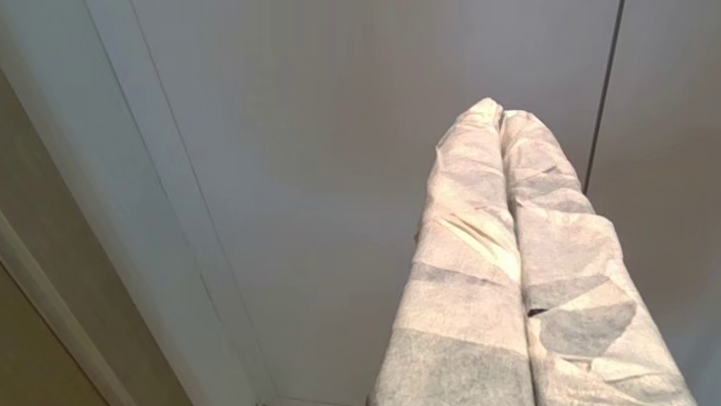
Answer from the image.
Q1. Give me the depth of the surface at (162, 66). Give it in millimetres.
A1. From where the picture was taken, the surface at (162, 66) is about 672 millimetres away.

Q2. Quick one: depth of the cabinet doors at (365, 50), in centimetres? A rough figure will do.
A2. The cabinet doors at (365, 50) sits 61 centimetres from the camera.

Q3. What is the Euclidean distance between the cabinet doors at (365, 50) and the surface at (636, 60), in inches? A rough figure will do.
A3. The segment joining the cabinet doors at (365, 50) and the surface at (636, 60) has a length of 10 inches.

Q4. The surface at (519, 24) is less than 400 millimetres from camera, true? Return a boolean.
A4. false

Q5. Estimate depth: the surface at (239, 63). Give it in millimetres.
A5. The camera sees the surface at (239, 63) at a depth of 651 millimetres.

